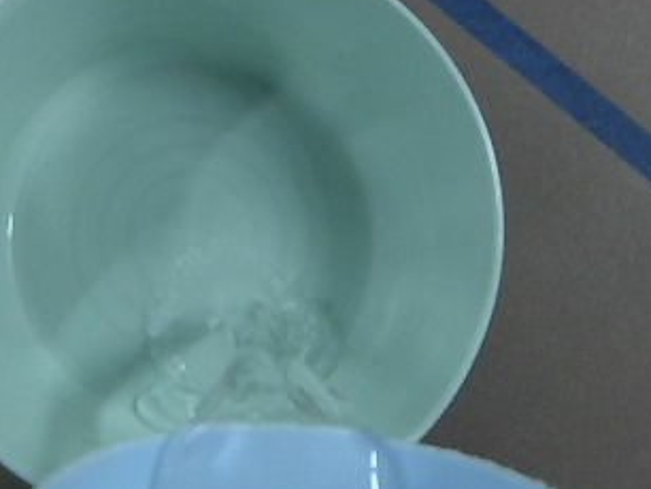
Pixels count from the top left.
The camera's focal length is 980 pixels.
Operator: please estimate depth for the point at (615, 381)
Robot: 9.7 in.
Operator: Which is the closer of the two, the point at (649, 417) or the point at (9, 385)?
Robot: The point at (9, 385).
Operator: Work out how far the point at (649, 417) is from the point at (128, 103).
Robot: 5.7 in.
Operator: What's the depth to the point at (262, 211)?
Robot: 9.1 in.
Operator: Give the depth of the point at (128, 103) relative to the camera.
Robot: 8.9 in.
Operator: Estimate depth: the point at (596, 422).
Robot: 9.7 in.
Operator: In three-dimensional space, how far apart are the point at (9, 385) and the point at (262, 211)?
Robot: 2.7 in.
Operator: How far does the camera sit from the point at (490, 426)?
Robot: 9.5 in.
